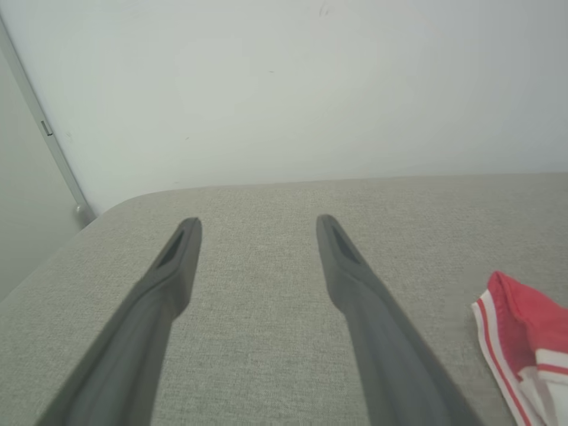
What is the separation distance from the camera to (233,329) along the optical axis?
23.7 cm

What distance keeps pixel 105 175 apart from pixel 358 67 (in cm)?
67.4

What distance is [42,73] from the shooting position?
2.022 feet

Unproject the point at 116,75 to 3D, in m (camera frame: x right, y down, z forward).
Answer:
(-0.365, -0.302, 0.601)

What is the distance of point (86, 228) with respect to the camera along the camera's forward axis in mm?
436

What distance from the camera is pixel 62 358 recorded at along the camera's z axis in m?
0.232

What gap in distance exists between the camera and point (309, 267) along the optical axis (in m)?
0.287

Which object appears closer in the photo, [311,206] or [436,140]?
[311,206]

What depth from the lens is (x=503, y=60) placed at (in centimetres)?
51.3

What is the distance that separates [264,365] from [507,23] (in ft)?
2.158

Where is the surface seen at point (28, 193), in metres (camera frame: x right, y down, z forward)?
(-0.603, -0.045, 0.641)

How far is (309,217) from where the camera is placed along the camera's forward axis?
367mm

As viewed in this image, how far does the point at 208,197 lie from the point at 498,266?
1.255 feet

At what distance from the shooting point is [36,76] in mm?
621

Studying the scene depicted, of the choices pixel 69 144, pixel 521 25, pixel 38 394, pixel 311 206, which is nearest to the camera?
pixel 38 394

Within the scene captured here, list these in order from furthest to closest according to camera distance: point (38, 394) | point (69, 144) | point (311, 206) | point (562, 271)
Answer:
point (69, 144), point (311, 206), point (562, 271), point (38, 394)

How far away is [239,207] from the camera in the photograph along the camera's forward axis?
16.31 inches

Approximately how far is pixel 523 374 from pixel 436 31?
0.549 m

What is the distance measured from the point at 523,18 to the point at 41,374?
2.664ft

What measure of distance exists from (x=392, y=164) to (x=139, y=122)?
58.4 centimetres

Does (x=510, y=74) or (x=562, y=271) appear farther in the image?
(x=510, y=74)

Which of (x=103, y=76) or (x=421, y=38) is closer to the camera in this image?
(x=421, y=38)

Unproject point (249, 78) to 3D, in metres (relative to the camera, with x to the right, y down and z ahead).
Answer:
(-0.069, -0.275, 0.578)
